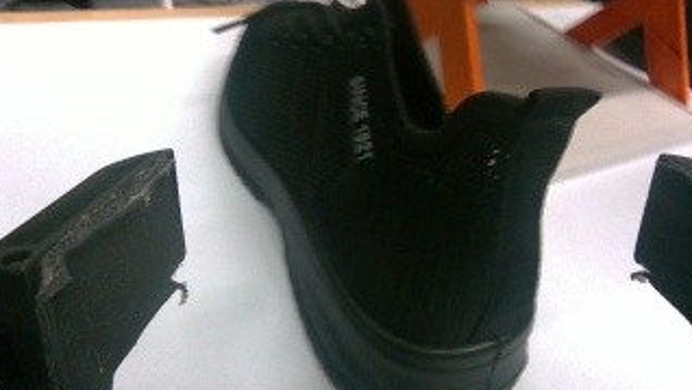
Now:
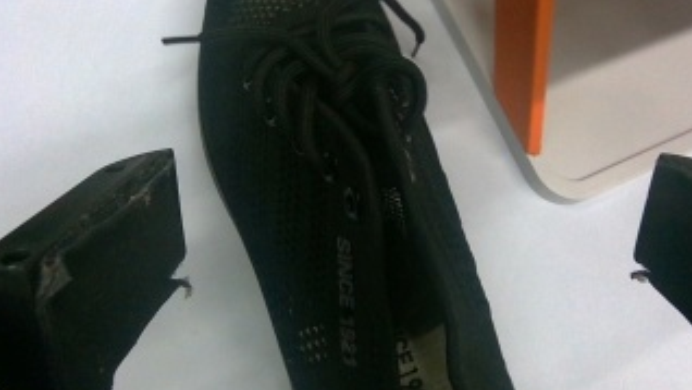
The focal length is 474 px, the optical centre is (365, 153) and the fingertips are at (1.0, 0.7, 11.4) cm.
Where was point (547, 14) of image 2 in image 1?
[474, 44]
